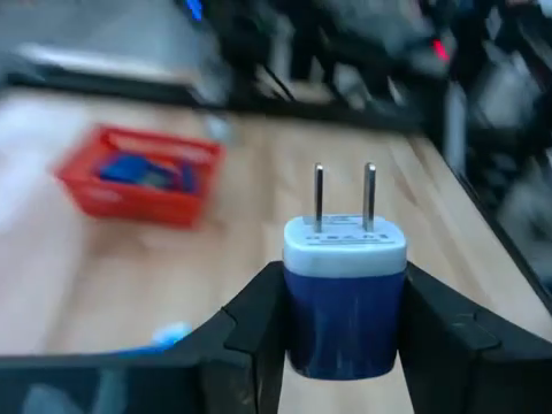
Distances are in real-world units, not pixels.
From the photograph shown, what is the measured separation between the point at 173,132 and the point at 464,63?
49.1cm

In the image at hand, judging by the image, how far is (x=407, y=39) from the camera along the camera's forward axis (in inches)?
36.86

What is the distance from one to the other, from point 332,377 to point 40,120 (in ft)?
1.999

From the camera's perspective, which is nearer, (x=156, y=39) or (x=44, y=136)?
(x=44, y=136)

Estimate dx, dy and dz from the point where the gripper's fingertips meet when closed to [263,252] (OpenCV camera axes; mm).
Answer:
(-31, 30, 302)

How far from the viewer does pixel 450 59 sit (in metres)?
0.610

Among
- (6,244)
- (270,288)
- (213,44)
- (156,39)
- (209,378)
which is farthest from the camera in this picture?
(156,39)

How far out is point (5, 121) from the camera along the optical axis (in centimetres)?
54.3

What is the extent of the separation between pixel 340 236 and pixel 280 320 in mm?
25

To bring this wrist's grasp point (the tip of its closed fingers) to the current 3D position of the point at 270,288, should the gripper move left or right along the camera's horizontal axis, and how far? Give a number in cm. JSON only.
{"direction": "left", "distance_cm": 2.0}

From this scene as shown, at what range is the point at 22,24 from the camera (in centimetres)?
306.0

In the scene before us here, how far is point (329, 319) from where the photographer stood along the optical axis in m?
0.085

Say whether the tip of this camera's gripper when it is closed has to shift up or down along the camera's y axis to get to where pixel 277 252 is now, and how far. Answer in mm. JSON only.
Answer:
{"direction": "down", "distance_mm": 30}

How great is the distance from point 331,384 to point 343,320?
251 mm

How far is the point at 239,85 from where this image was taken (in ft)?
2.093

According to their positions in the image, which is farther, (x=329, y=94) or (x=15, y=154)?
(x=329, y=94)

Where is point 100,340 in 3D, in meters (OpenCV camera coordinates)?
(-0.142, 0.109, 0.312)

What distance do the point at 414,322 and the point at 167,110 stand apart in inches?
24.26

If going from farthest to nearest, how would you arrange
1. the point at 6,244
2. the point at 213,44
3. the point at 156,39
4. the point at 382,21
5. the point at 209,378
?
the point at 156,39, the point at 382,21, the point at 213,44, the point at 6,244, the point at 209,378

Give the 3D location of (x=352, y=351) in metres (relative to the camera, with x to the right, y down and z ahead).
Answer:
(0.018, 0.034, 0.086)

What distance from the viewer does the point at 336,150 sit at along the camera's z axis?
2.000ft

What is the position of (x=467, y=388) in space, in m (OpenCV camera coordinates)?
(0.033, 0.031, 0.060)

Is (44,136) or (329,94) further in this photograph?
(329,94)

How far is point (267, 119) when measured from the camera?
26.02 inches

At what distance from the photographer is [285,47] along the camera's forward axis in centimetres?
89.1

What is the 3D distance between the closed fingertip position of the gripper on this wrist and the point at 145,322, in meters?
0.268

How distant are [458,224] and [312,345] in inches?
18.65
